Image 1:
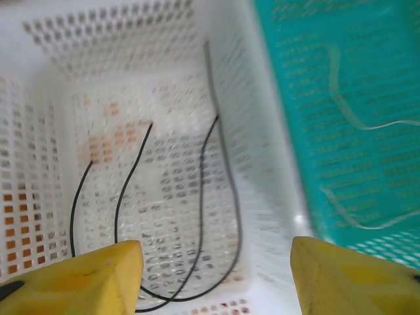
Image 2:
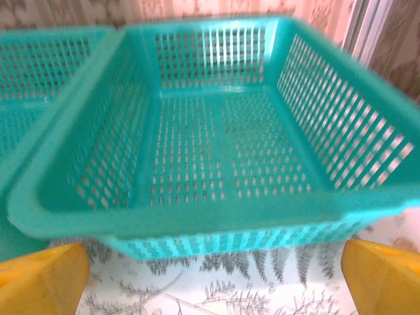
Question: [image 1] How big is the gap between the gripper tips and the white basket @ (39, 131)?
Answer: roughly 0.272 m

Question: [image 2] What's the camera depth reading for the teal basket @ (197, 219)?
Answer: roughly 0.120 m

